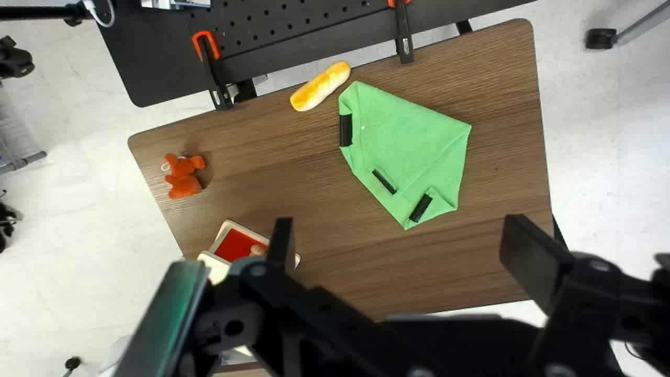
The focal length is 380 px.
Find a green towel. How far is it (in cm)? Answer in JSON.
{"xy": [408, 146], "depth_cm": 57.1}
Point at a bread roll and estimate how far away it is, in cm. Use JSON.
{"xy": [320, 86], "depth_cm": 55.7}
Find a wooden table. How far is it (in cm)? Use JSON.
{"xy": [271, 152], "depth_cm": 62.0}
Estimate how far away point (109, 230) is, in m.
1.650
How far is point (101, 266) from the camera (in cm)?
174.2
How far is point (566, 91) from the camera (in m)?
1.166
